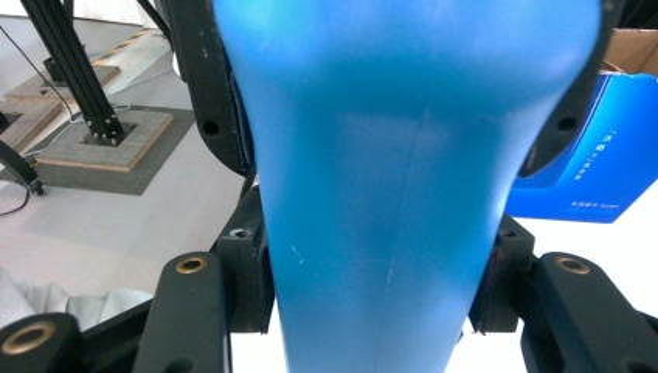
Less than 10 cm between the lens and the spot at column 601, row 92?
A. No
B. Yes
A

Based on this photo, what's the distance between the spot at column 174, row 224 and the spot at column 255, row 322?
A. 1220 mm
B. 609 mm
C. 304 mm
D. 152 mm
A

